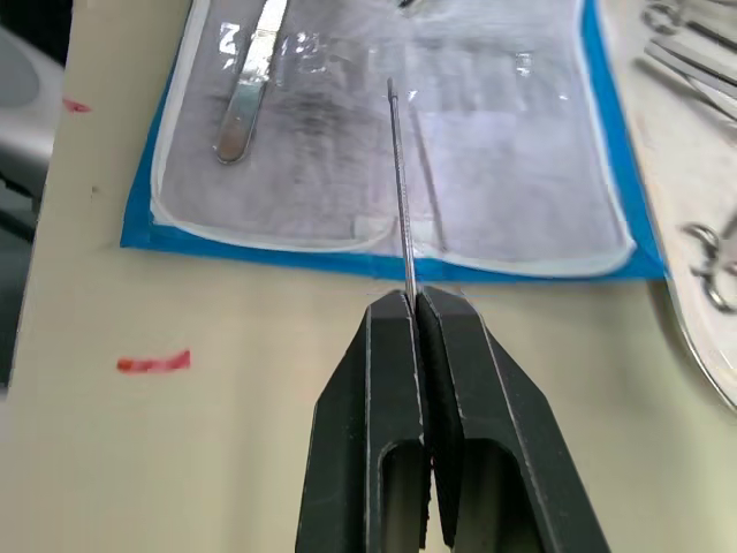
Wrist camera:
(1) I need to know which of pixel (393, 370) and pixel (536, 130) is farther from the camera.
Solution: pixel (536, 130)
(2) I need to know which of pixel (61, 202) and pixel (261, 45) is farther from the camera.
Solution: pixel (261, 45)
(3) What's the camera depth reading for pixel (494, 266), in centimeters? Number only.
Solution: 16.3
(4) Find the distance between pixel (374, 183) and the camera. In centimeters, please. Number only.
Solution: 16.8
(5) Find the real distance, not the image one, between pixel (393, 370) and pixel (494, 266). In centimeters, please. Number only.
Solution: 10.7
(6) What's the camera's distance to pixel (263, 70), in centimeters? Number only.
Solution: 17.7
